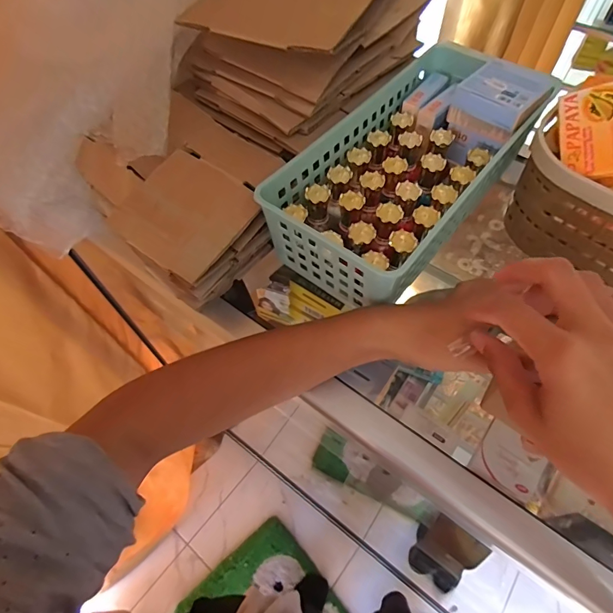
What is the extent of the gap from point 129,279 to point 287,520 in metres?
0.883

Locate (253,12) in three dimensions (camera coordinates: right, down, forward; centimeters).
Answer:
(-4.9, -27.3, 37.3)

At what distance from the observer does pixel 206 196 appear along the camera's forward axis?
0.336m

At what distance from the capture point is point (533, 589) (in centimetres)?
105.8

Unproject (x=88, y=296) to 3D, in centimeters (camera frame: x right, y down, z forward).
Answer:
(-36.7, -1.7, 68.0)

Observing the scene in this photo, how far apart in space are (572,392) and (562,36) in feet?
4.783

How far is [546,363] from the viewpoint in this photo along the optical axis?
19.5 centimetres

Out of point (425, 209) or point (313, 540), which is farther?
point (313, 540)

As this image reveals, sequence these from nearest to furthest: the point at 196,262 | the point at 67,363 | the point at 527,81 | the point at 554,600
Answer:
the point at 196,262 < the point at 527,81 < the point at 67,363 < the point at 554,600

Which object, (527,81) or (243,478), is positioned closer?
(527,81)

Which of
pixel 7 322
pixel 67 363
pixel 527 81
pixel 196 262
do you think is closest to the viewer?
pixel 196 262

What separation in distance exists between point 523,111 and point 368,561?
1190mm

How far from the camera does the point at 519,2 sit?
0.823 metres

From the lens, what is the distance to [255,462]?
1.289m

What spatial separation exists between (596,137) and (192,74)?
0.380 m

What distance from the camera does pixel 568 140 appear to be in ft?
1.005

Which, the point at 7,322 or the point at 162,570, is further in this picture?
the point at 162,570

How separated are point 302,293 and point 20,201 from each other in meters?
0.326

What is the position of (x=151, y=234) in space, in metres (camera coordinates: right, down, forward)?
(-0.128, -0.060, 0.334)

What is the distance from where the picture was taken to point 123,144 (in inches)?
14.21

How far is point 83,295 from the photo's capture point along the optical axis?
2.181 feet

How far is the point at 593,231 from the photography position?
31.0 cm

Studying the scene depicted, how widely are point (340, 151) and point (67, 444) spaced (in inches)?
12.49
